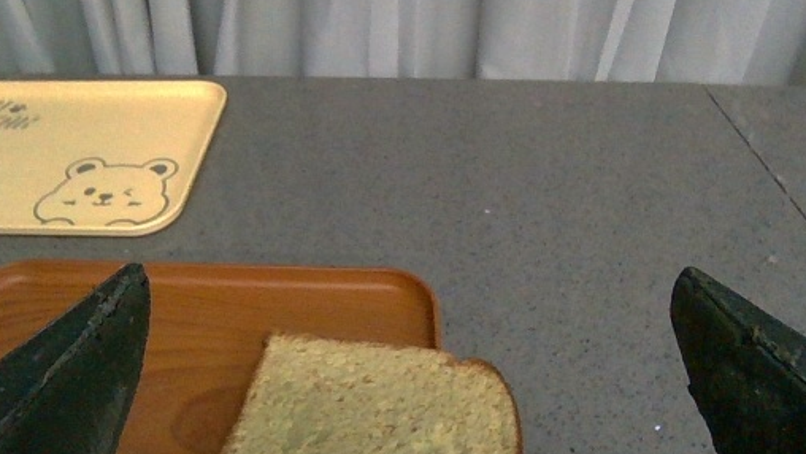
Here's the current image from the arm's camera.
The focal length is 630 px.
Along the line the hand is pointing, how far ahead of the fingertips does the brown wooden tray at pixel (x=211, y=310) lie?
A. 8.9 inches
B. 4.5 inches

A

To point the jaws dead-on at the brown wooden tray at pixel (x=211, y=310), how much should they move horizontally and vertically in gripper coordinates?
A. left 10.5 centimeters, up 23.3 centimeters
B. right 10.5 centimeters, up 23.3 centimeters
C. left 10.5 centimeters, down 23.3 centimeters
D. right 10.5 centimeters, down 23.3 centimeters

C

